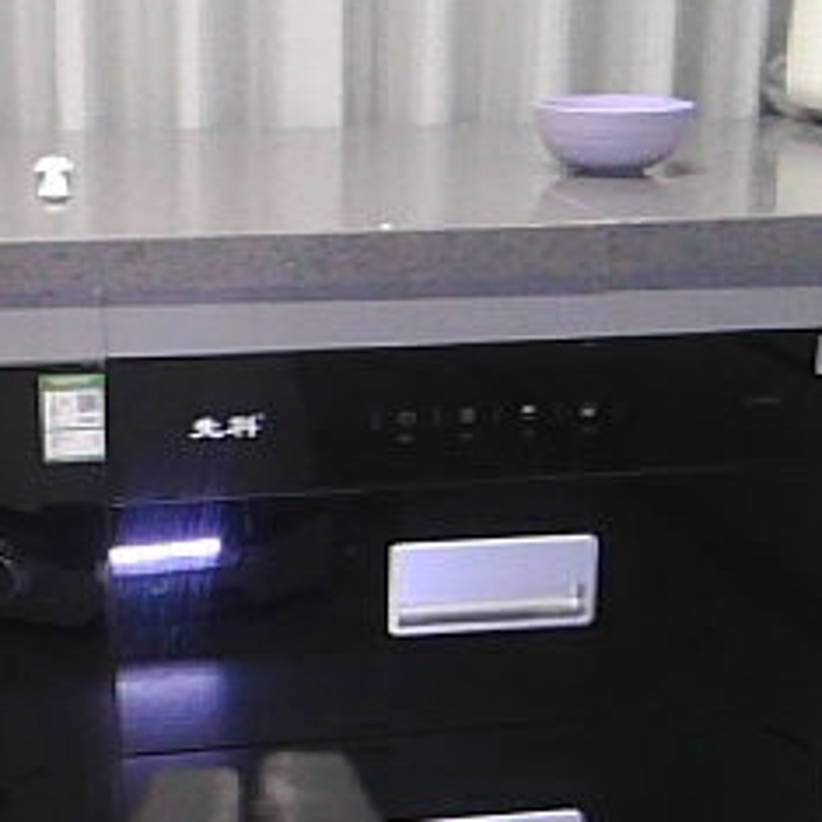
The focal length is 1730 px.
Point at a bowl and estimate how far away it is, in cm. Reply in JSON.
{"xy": [599, 131], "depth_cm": 143.2}
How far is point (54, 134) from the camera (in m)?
1.770
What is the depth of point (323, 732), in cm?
132.2
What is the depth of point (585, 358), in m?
1.261
